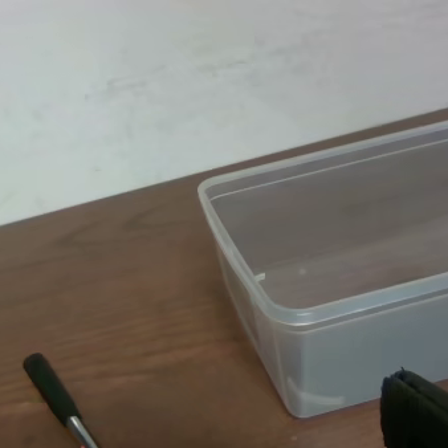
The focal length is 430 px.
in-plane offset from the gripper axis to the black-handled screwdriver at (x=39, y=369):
Left: 10.6 centimeters; down: 17.2 centimeters.
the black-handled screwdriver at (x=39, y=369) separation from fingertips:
27.8 centimeters.
